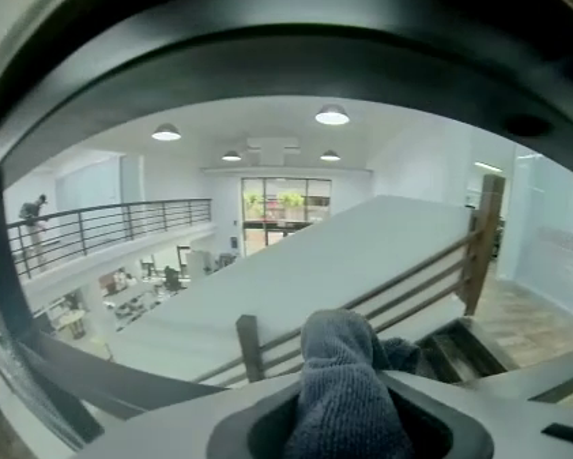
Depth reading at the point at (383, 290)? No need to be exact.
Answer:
approximately 1.4 meters
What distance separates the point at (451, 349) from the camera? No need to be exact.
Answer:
approximately 1.1 meters
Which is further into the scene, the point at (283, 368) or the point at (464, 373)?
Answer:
the point at (283, 368)
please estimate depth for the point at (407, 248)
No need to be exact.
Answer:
approximately 1.4 meters
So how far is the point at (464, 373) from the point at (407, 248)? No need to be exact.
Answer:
approximately 1.0 meters
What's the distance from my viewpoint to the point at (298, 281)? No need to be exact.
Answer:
approximately 1.6 meters
